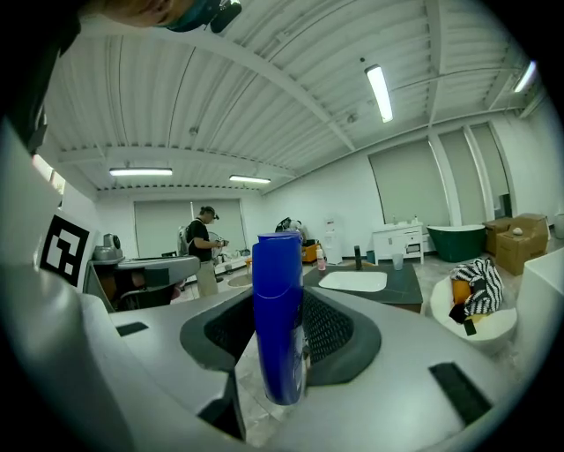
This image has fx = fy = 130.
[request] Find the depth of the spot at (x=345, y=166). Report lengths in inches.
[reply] Somewhere near 120.7 inches.
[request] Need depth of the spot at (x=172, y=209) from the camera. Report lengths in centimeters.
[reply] The spot at (x=172, y=209) sits about 332.6 centimeters away.
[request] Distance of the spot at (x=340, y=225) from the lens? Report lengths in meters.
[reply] The depth is 3.355 meters.
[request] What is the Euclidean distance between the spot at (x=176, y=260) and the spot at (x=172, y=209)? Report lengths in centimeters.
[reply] The distance is about 455.3 centimeters.
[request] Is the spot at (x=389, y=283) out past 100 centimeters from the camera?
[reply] no
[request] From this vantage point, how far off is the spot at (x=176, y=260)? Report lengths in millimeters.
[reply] It's roughly 123 millimeters from the lens.
